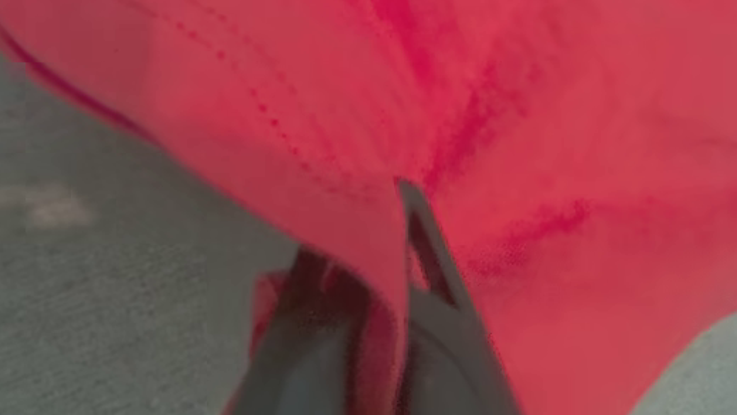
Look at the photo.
| the point at (7, 190) depth | 12.5 cm |
| distance camera to the point at (736, 402) | 27.2 cm |
| lens-to-point at (82, 350) distance | 13.7 cm |
